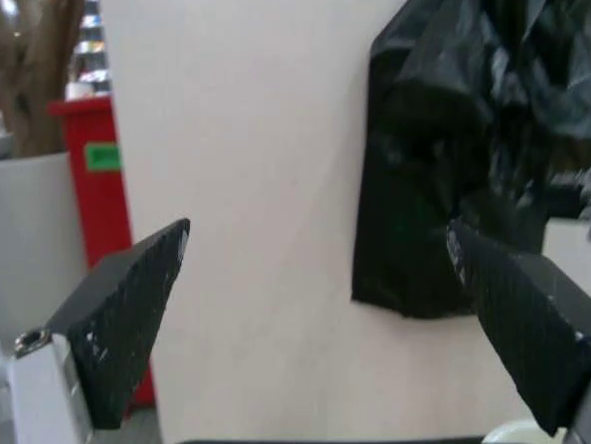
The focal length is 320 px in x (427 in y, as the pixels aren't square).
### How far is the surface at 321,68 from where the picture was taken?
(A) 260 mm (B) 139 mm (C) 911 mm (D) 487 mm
D

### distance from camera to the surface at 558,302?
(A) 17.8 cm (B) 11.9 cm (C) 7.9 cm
C

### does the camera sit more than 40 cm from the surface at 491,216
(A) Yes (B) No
A

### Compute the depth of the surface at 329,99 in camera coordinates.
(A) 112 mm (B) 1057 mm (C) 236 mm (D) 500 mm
D

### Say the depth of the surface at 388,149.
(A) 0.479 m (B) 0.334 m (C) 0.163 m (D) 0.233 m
A

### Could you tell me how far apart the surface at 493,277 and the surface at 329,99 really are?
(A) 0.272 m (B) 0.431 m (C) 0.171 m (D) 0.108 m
B

